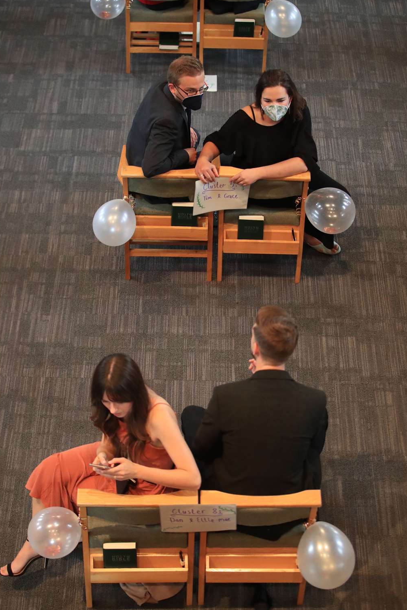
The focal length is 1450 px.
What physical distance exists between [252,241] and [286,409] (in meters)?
3.12

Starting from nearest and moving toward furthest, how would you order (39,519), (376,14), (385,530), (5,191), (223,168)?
1. (39,519)
2. (385,530)
3. (223,168)
4. (5,191)
5. (376,14)

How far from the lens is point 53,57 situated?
36.7 ft

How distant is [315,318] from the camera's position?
786cm

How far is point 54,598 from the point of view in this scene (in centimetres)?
577

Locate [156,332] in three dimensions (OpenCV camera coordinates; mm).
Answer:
(-248, 148, 7673)

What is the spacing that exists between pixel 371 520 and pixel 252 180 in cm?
190

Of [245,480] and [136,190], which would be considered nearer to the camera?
[245,480]

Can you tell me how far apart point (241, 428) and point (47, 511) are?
741mm

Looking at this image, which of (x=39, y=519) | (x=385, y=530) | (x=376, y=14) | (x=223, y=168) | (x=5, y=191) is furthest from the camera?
(x=376, y=14)

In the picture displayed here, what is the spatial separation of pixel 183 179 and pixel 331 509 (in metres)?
1.97

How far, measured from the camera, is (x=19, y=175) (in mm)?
9370

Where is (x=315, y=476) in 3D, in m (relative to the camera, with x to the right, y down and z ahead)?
(0.40, 0.62, 5.25)

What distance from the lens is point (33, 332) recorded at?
25.2 feet

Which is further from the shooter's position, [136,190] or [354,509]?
[136,190]

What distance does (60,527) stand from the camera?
4.92 meters

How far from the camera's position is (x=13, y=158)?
9604 mm

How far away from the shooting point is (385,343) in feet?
25.0

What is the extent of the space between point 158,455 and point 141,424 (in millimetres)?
243

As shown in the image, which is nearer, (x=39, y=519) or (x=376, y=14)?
(x=39, y=519)

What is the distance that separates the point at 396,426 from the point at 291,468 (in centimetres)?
208

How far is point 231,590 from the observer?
19.2 ft

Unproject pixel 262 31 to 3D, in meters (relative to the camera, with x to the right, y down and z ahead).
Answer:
(0.42, -1.95, 10.37)
